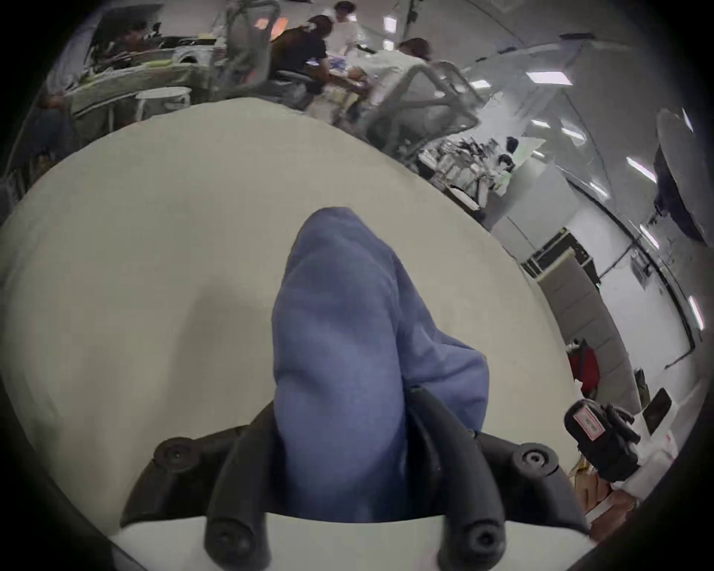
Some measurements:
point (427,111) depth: 29.3 in
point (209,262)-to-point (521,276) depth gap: 28.6 in
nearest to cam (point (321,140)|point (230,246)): point (230,246)
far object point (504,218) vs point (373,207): point (504,218)
